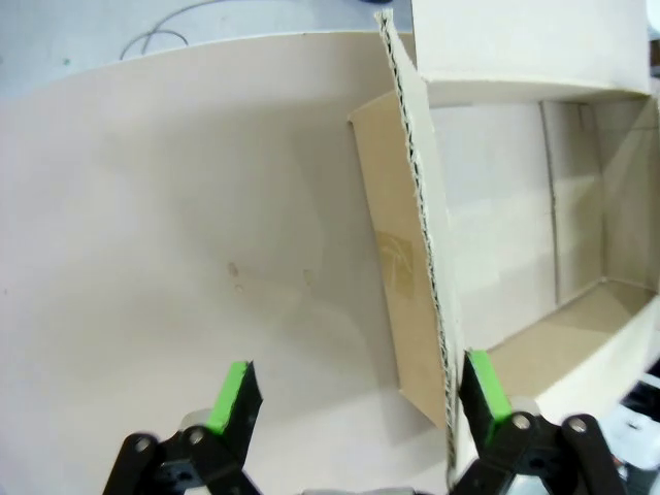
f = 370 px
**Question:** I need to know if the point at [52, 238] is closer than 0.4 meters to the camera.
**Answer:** yes

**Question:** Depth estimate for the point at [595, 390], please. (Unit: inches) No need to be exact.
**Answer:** approximately 12 inches

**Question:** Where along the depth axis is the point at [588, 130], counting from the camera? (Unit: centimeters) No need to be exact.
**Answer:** approximately 38 centimeters

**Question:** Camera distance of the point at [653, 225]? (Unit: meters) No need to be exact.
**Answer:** approximately 0.33 meters

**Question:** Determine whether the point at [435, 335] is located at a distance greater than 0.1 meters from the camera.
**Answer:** yes

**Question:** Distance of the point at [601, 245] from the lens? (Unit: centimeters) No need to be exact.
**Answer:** approximately 41 centimeters

